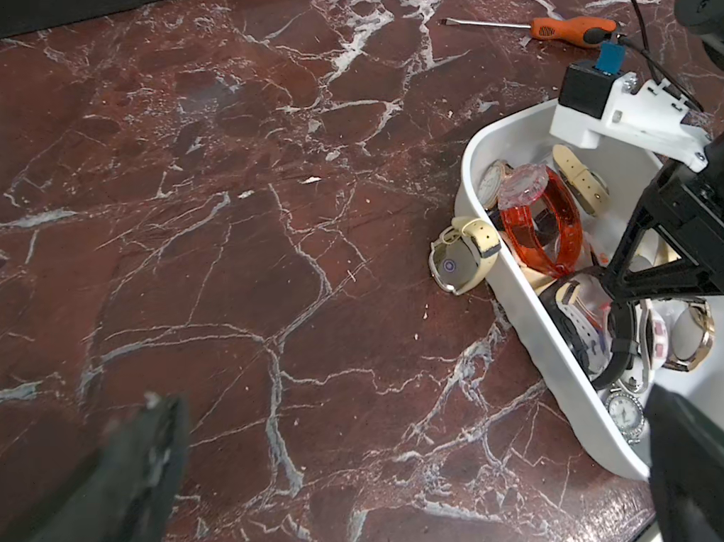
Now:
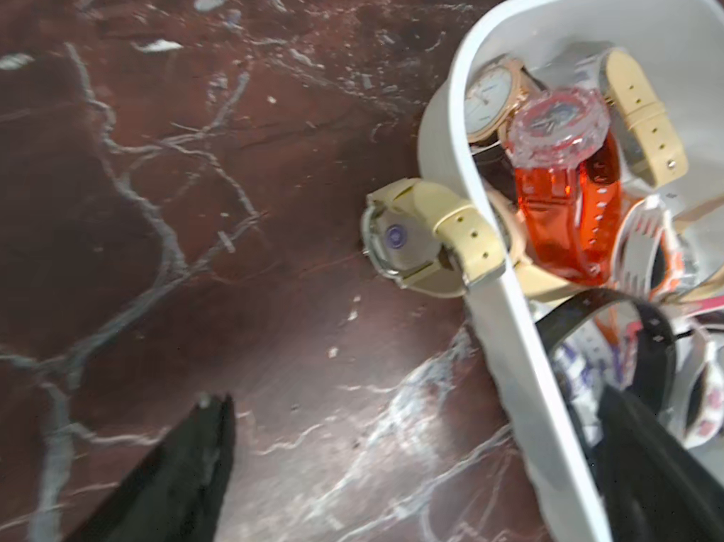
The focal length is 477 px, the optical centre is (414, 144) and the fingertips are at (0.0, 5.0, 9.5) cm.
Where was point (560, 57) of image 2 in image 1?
[535, 158]
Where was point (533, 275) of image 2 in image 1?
[529, 272]
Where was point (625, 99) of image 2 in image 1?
[565, 167]
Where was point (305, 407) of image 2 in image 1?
[403, 368]
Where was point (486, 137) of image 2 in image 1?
[491, 205]
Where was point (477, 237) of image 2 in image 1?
[488, 234]
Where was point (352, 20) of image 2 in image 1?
[406, 156]
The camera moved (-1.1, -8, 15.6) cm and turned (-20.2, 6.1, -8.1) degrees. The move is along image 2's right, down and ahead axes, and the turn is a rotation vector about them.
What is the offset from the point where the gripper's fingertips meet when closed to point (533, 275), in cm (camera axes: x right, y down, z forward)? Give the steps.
Match in image 1: (529, 272)
Lens distortion: small
Corrected for the turn = (529, 272) rotated by (20.2, -6.1, 8.1) degrees = (467, 111)
Disparity in y = 111 - 275 = -164 px
Pixels from centre = 111 - 144 = -33 px
Depth = (focal length × move down - pixels from centre × move ahead) / disparity = (477 × (-8) - (-33) × 15.6) / (-164) = (-3816 - (-514.8)) / (-164) = -3301.2 / (-164) = 20.1 cm
Right of the camera ≈ 5.0 cm
Down from the camera ≈ 5.2 cm
From the fingertips = (right, down, depth) - fingertips = (5.0, 5.2, 20.1) - (0.0, 5.0, 9.5) = (5.0, 0.2, 10.6) cm
If I closed now, would that point be between the fingertips? no
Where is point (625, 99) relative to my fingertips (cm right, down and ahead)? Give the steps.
Match in image 1: (565, 167)
Lens distortion: small
Corrected for the turn = (565, 167) rotated by (20.2, -6.1, 8.1) degrees = (522, 15)
Disparity in x = 522 - 625 = -103 px
Pixels from centre = 522 - 414 = 108 px
Depth = (focal length × move right - pixels from centre × move ahead) / disparity = (477 × (-1.1) - 108 × 15.6) / (-103) = (-524.7 - 1684.8) / (-103) = -2209.5 / (-103) = 21.5 cm
Right of the camera = (x - centre x) × depth / focal length = (625 - 414) × 21.5 / 477 = 9.5 cm
Down from the camera = (y - centre y) × depth / focal length = (99 - 144) × 21.5 / 477 = -2.0 cm
From the fingertips = (right, down, depth) - fingertips = (9.5, -2.0, 21.5) - (0.0, 5.0, 9.5) = (9.5, -7.0, 12.0) cm
If I closed now, would that point be between the fingertips? no
